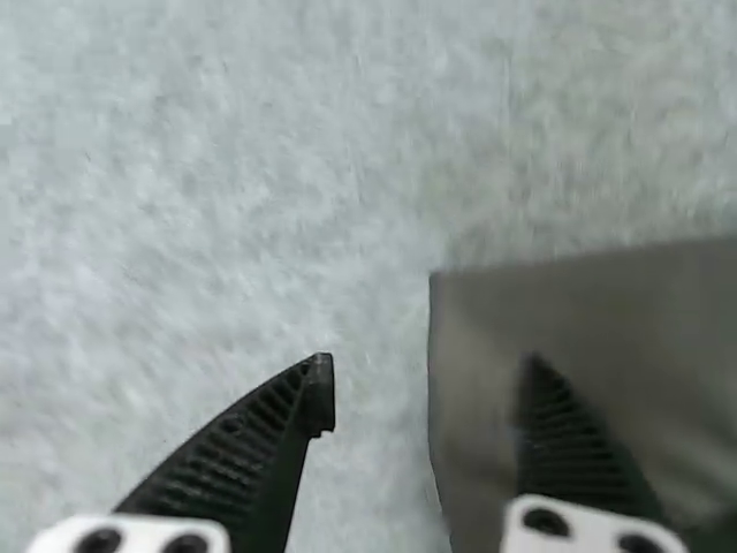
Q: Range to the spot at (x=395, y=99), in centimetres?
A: The depth of the spot at (x=395, y=99) is 18.5 centimetres.
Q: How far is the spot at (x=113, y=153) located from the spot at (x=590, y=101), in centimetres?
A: The real-world distance between the spot at (x=113, y=153) and the spot at (x=590, y=101) is approximately 16.8 centimetres.
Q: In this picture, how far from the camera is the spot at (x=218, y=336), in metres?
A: The camera sees the spot at (x=218, y=336) at a depth of 0.195 metres.
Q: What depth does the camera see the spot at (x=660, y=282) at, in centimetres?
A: The spot at (x=660, y=282) lies at roughly 19.5 centimetres from the camera.
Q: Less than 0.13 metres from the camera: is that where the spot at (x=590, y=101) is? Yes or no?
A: no
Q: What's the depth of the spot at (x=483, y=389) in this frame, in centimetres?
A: From the viewpoint of this photo, the spot at (x=483, y=389) is 19.9 centimetres away.
